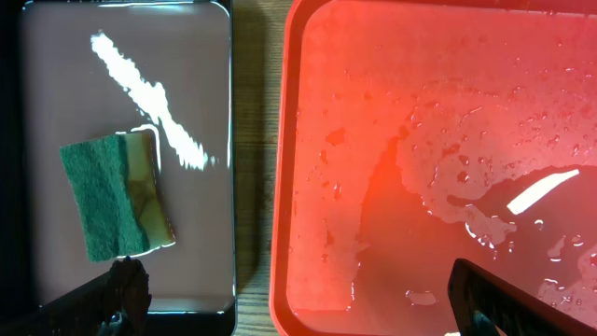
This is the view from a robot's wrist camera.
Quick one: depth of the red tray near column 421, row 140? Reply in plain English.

I'd say 24.3 centimeters.

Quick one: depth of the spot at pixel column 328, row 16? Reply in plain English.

That's 23.6 centimeters.

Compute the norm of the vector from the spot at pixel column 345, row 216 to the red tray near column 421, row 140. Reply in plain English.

roughly 8.6 centimeters

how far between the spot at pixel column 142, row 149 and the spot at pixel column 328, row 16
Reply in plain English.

About 17.5 centimeters.

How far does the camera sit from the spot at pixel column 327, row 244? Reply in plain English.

That's 24.8 centimeters.

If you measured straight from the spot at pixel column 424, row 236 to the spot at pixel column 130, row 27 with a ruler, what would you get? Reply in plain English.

It's about 28.8 centimeters.

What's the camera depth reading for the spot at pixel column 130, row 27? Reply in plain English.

The camera is 23.5 centimeters from the spot at pixel column 130, row 27.

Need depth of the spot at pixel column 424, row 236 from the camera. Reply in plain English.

About 24.8 centimeters.

